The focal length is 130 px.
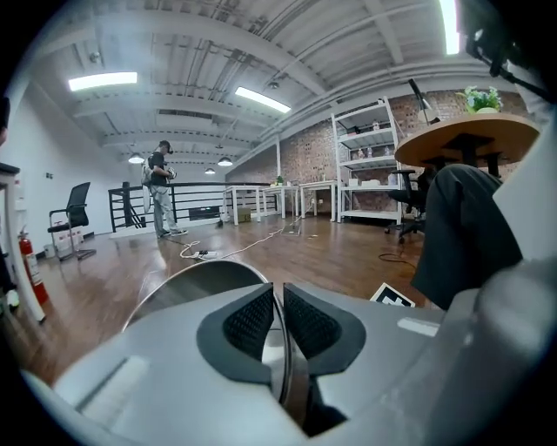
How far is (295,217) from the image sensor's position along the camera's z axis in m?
2.98

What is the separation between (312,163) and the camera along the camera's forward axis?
3117 millimetres

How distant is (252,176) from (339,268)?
206.40 inches

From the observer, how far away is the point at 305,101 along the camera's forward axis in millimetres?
2501

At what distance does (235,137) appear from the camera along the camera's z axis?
436.9 centimetres

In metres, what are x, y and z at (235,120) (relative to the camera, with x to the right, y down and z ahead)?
(-1.096, -2.562, 2.865)

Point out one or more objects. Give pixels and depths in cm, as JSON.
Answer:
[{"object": "person", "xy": [161, 187], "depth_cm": 159.4}]

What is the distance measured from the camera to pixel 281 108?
2.27 m

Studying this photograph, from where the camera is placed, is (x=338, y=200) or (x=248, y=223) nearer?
(x=338, y=200)

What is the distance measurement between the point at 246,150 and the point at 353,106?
449.1 cm

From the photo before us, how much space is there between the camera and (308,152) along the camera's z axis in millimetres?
3159

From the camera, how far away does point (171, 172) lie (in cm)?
168.7

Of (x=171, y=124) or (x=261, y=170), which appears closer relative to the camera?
(x=171, y=124)

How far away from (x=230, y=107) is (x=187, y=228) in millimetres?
3063

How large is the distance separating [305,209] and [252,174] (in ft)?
9.91

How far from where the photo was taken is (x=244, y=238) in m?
1.55

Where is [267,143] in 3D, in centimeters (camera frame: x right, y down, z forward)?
(-35.1, -268.9, 428.4)

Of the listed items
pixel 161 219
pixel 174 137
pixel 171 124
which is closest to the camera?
pixel 161 219
